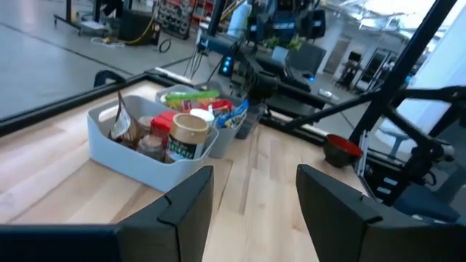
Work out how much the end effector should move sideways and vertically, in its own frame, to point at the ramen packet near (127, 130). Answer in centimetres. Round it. 18 centimeters left / 7 centimeters down.
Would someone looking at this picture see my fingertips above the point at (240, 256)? Yes.
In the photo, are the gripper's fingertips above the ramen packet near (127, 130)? No.
